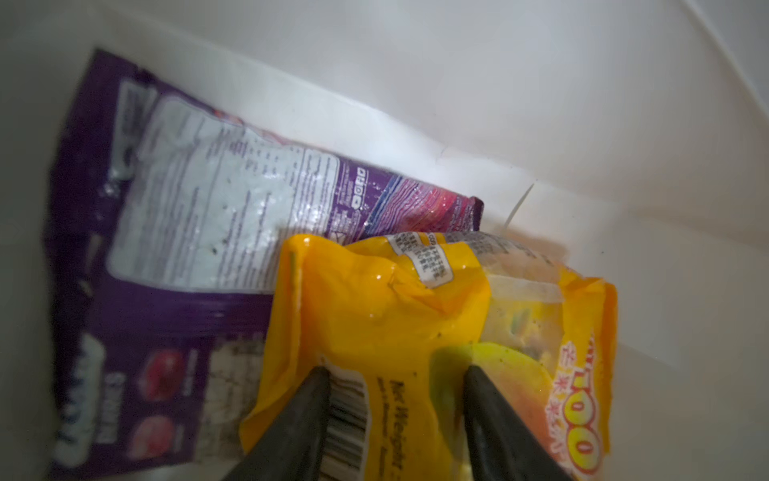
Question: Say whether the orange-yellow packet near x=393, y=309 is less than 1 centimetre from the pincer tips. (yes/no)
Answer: No

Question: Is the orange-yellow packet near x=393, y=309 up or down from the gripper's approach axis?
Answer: up

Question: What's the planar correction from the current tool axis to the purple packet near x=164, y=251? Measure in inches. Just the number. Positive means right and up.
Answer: -3.0, 1.7

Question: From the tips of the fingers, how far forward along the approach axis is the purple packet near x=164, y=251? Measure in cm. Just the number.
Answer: 1.5

